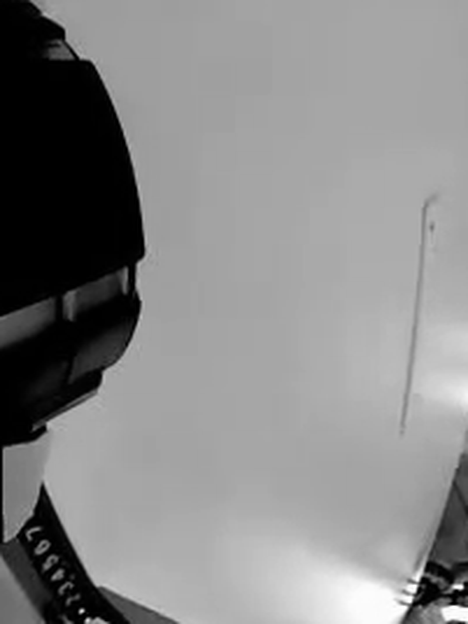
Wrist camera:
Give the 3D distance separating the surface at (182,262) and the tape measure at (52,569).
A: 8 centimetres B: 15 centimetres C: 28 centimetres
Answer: B
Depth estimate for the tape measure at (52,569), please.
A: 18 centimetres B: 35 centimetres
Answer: A
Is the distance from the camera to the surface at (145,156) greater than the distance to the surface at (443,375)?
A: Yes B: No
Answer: B
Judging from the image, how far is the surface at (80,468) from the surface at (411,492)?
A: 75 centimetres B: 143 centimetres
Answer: A
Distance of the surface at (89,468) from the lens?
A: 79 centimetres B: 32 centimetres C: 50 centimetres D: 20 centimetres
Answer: D
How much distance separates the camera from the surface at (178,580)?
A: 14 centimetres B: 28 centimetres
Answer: B
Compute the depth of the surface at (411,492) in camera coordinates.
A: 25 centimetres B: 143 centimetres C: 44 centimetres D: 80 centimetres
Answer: D
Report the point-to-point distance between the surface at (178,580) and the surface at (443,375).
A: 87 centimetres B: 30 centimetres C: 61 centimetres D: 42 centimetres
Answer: C
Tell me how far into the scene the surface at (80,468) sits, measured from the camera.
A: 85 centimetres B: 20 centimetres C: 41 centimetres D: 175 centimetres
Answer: B
